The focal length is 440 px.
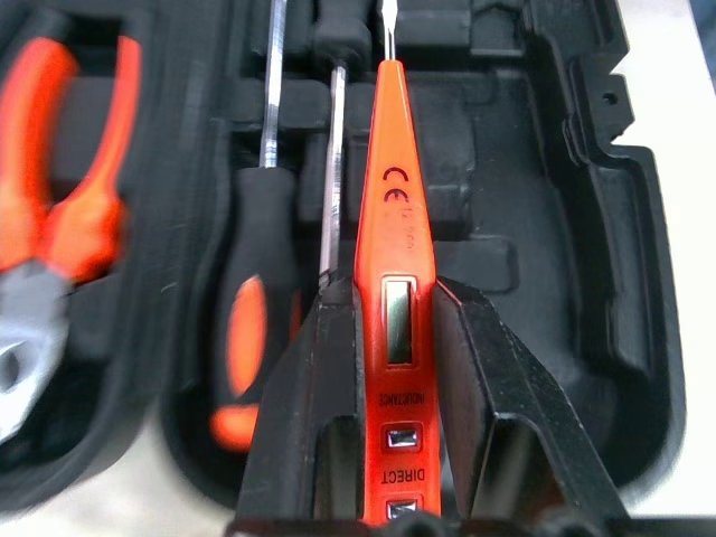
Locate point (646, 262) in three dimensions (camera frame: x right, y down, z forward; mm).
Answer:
(85, -2, 129)

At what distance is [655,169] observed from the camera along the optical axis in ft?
0.44

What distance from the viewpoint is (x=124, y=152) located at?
0.14 meters

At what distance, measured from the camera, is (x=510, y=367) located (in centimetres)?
6.6

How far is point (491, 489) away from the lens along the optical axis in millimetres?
64

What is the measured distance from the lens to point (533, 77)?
169 millimetres

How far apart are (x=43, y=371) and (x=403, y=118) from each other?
11.6 cm

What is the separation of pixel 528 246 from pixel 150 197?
4.84 inches

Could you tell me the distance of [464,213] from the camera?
141 mm

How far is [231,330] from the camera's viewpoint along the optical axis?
0.12m

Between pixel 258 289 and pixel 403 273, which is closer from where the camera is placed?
pixel 403 273

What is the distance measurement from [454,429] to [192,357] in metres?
0.08

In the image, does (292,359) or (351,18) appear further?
(351,18)

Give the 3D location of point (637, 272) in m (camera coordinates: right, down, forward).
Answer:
(0.082, 0.001, 0.129)

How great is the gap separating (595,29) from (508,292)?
10.1 cm

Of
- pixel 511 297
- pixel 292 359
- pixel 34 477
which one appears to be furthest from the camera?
pixel 511 297

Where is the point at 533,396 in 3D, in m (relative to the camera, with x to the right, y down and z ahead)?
(0.025, 0.018, 0.062)

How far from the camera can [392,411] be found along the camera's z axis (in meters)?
0.09

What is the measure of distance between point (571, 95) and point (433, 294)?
106 millimetres

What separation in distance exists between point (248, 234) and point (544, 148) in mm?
110

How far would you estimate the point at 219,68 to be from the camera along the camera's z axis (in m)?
0.15

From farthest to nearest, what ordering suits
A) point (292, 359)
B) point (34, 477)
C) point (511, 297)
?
point (511, 297) → point (34, 477) → point (292, 359)

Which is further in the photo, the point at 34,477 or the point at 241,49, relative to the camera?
the point at 241,49
